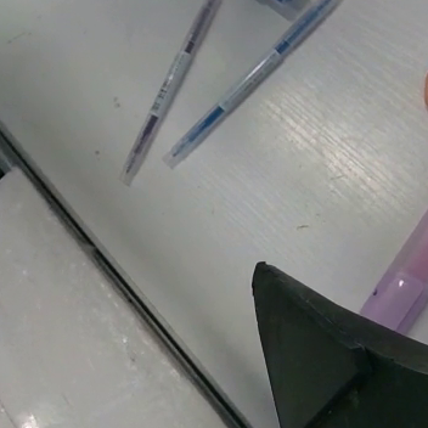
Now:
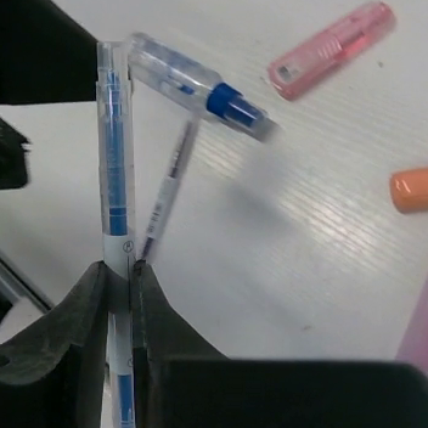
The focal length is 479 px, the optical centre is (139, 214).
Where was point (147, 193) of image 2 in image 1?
[157, 69]
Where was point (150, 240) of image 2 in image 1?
[154, 117]
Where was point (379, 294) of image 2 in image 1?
[388, 199]
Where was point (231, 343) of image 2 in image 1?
[220, 235]
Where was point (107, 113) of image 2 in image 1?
moved
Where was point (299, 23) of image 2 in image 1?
out of view
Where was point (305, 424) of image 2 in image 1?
on the gripper
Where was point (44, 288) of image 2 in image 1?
[37, 160]
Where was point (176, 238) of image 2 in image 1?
[181, 120]
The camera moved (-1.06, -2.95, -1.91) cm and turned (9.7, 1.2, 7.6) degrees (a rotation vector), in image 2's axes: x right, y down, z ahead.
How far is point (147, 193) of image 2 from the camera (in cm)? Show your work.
Same point in image 1: (157, 69)
Lens distortion: small
With the camera's turn undone = (157, 69) rotated by (-9.7, -1.2, -7.6) degrees = (133, 153)
Disparity in y = 153 - 193 = -40 px
Pixels from centre = 153 - 214 = -61 px
Depth = (focal length * move down - pixels from centre * move ahead) / disparity = (479 * (-2.95) - (-61) * (-1.91)) / (-40) = (-1413.05 - 116.51) / (-40) = -1529.56 / (-40) = 38.2 cm
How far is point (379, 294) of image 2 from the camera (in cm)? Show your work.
Same point in image 1: (388, 199)
Lens distortion: small
With the camera's turn undone = (388, 199) rotated by (-9.7, -1.2, -7.6) degrees = (377, 248)
Disparity in y = 248 - 294 = -46 px
Pixels from centre = 248 - 214 = 34 px
Depth = (focal length * move down - pixels from centre * move ahead) / disparity = (479 * (-2.95) - 34 * (-1.91)) / (-46) = (-1413.05 - (-64.94)) / (-46) = -1348.11 / (-46) = 29.3 cm
